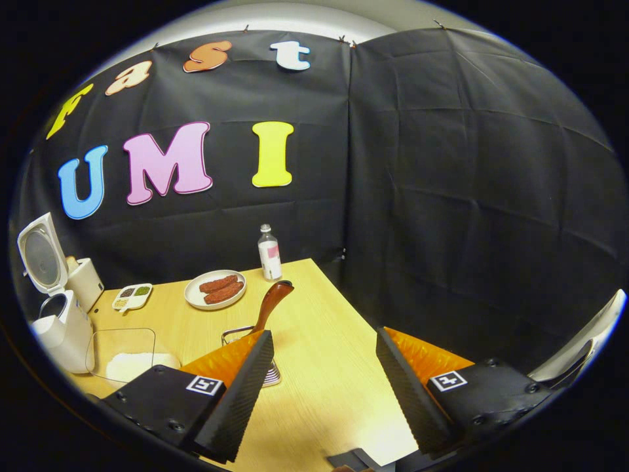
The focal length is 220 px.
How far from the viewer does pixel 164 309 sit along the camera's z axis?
489mm

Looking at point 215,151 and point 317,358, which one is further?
point 215,151

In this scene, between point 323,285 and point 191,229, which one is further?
point 191,229

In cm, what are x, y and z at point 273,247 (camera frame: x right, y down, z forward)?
(-12.6, 4.0, 63.8)

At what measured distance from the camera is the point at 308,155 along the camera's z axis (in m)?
0.889

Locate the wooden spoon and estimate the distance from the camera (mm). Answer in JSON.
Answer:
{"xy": [271, 303], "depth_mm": 294}

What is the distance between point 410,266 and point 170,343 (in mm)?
883

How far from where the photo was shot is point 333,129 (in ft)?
2.976

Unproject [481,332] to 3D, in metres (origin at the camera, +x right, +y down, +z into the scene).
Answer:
(0.628, 0.412, 0.529)

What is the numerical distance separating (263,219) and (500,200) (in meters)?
0.901

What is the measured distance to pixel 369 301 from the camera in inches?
39.75

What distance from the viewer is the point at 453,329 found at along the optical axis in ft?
2.075

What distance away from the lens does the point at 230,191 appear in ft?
2.537

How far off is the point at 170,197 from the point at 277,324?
0.643m

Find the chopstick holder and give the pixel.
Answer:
[234, 335]

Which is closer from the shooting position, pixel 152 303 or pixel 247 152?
pixel 152 303

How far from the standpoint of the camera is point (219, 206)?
30.20 inches

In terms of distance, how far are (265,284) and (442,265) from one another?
2.096ft

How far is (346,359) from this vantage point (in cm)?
34.2
